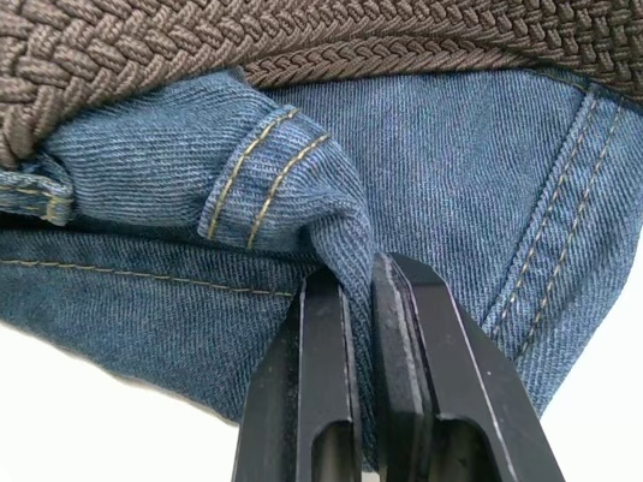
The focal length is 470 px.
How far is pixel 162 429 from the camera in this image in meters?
0.101

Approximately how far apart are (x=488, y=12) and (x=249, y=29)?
2.56 inches

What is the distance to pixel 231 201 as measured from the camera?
0.258 ft

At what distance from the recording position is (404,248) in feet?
0.340

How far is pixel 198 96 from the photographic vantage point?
0.087 m

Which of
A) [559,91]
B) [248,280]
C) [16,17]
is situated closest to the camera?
[16,17]

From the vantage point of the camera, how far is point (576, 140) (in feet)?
0.382

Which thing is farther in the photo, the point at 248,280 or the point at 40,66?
the point at 248,280

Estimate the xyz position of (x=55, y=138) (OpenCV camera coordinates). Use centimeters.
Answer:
(-4.7, -1.8, 8.1)

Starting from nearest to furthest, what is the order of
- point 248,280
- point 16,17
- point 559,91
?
point 16,17, point 248,280, point 559,91

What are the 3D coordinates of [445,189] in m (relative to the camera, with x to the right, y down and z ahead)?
(0.029, -0.012, 0.110)

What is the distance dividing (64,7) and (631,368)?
0.443ft

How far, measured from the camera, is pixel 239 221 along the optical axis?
0.080 meters

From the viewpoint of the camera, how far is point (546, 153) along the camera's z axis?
116 millimetres

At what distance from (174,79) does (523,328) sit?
87 millimetres

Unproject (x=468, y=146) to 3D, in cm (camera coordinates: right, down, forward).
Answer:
(3.8, -2.5, 11.7)

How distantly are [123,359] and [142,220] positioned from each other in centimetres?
3.3

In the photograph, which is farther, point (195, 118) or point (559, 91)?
point (559, 91)

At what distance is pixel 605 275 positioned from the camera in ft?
0.325

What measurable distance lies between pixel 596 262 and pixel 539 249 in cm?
1.3

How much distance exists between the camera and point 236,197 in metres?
0.078

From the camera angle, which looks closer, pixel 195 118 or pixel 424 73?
pixel 195 118

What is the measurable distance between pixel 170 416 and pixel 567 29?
5.48 inches
